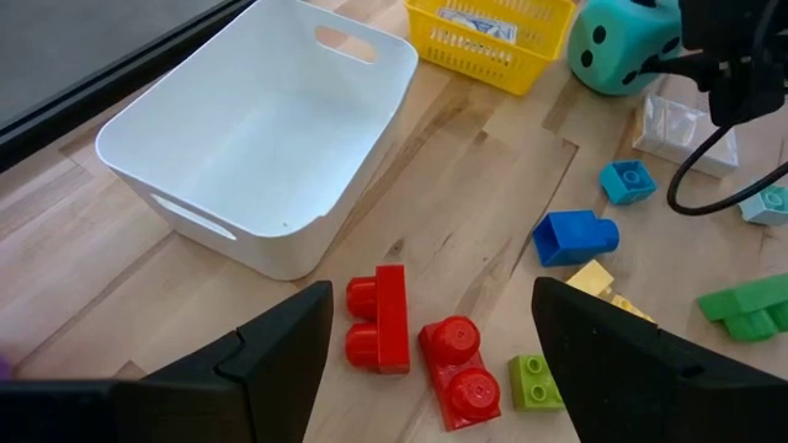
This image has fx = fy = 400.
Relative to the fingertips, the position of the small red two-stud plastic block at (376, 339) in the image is lower.
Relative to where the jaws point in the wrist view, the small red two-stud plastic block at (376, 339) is 9.0 cm down.
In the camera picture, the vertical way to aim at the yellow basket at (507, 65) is up.
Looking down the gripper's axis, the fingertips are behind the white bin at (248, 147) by 24.0 cm.
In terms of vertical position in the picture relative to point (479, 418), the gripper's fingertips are further up.
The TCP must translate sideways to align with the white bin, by 13.6 cm left.
